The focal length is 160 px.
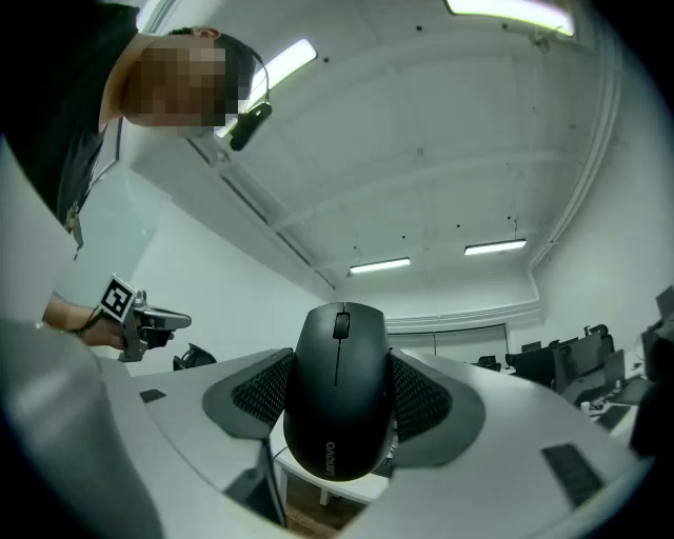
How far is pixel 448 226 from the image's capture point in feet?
8.54

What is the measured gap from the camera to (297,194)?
2.53 metres

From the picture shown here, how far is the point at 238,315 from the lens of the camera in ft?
6.93

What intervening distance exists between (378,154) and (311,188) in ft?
3.85

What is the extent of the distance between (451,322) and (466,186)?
2740 millimetres

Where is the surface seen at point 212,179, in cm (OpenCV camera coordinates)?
(-213.7, -150.1, 202.5)

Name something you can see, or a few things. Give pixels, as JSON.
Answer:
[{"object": "mouse", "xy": [340, 405]}]

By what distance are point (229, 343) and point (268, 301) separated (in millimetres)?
976

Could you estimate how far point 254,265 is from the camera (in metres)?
2.58

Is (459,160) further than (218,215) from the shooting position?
No

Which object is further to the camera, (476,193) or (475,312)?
(475,312)

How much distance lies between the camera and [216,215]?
2.08m

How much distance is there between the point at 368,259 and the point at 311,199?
1.83 m

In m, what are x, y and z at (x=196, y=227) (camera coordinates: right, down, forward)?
(-2.045, -0.589, 1.774)

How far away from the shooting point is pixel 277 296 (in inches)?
113.53

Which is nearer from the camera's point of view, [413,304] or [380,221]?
[380,221]

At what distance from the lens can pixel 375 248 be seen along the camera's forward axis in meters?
3.45

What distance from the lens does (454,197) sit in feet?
6.90
